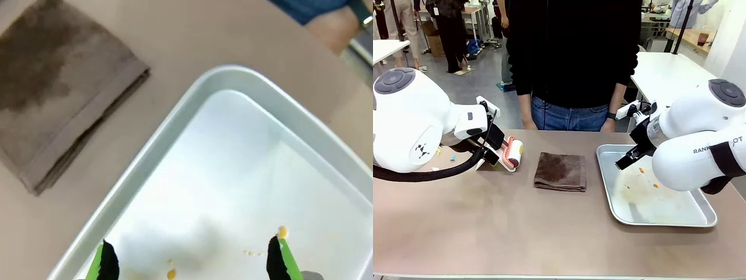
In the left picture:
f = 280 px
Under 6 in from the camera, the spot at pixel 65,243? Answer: No
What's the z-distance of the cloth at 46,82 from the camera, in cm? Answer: About 24.7 cm.
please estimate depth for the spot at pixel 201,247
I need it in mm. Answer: Approximately 239 mm.
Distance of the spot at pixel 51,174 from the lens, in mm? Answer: Maybe 235 mm.
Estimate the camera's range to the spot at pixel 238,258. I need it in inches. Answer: Looks like 9.5 in.
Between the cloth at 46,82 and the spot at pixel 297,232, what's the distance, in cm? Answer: About 28.8 cm.
